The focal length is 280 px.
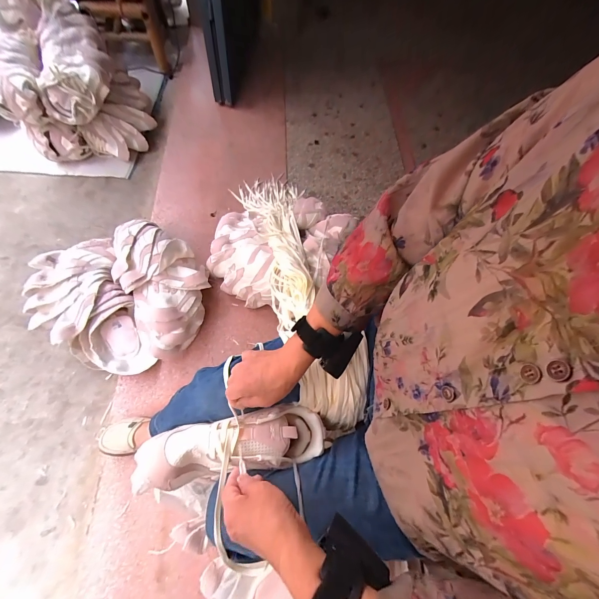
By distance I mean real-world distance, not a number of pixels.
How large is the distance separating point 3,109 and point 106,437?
1094 millimetres

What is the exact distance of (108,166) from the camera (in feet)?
3.753

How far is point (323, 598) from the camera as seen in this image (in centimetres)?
22.1

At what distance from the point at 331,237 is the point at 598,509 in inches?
32.97

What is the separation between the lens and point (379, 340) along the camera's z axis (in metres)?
0.289

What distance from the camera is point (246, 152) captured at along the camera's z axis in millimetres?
1215

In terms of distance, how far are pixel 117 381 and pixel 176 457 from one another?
56.9cm

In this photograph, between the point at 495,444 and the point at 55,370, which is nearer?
the point at 495,444

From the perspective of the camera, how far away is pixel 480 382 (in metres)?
0.195

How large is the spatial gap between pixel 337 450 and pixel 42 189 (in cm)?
141.3

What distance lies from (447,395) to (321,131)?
1411 millimetres

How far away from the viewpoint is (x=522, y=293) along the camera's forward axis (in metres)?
0.164

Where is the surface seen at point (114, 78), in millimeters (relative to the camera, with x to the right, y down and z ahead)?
(-710, -847, 1069)

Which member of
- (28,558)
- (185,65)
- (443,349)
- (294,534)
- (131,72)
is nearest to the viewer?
(443,349)

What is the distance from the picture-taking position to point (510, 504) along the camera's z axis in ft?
0.529

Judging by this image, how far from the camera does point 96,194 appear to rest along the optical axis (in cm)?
105.2

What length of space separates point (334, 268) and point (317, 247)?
0.520m

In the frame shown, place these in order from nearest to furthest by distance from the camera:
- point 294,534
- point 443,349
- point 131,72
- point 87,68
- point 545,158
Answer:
1. point 545,158
2. point 443,349
3. point 294,534
4. point 87,68
5. point 131,72

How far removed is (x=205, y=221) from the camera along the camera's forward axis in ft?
3.461

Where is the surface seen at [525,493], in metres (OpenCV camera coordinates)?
(0.125, 0.108, 0.155)

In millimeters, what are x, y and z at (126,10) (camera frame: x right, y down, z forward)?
(-700, -1166, 1126)

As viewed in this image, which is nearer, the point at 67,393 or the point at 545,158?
the point at 545,158

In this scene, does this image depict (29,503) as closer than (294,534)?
No
